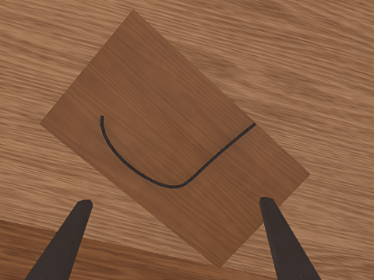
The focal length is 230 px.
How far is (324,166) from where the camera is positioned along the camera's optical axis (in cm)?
36.8

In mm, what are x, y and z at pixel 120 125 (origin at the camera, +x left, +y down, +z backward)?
(99, -23, -346)

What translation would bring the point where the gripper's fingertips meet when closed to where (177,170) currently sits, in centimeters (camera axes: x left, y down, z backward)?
(0.9, 1.5, -23.7)

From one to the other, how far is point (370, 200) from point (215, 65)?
0.334 meters

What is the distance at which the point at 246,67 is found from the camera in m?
0.343

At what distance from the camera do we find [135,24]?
0.327 metres

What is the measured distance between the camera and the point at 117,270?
2.560 ft

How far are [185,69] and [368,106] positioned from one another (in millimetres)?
286

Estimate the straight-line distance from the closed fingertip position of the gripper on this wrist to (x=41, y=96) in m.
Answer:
0.314

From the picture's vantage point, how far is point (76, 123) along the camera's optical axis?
34.4 centimetres

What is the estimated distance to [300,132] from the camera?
14.15 inches

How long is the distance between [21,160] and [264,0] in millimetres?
426

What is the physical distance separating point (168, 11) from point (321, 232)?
16.57 inches

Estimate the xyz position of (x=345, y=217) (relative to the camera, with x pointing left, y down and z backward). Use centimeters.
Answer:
(-26.1, 12.7, -38.2)

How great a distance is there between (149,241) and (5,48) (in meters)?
0.354

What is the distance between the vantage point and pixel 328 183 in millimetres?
372

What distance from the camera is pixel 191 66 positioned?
33.8cm

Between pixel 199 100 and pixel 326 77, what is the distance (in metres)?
0.195

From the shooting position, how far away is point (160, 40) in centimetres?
33.1

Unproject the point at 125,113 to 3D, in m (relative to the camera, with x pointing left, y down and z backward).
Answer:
(0.090, -0.040, -0.344)
